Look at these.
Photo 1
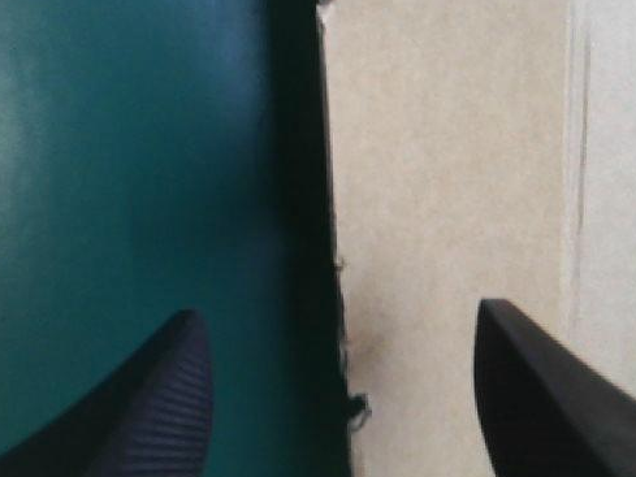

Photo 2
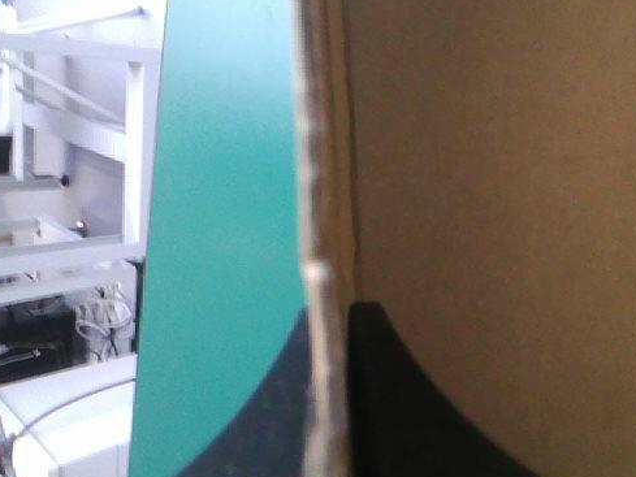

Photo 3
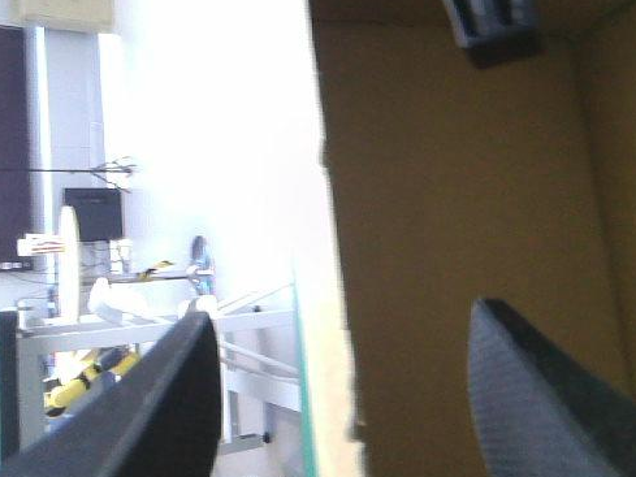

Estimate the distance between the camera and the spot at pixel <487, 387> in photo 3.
4.2 inches

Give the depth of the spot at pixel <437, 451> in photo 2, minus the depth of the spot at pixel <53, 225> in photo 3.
-179.7 inches

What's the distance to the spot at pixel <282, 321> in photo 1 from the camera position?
7.6 inches

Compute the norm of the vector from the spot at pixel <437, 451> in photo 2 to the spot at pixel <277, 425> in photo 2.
0.8 inches

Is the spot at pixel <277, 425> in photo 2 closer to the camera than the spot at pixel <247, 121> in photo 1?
yes

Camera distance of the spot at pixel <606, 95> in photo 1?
7.5 inches

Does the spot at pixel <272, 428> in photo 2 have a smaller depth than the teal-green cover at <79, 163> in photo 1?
yes

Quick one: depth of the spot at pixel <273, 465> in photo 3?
111.1 inches

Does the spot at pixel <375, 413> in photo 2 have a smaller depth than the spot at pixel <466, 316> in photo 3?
yes

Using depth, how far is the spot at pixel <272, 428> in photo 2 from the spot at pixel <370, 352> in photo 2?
0.9 inches

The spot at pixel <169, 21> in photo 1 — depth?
6.5 inches

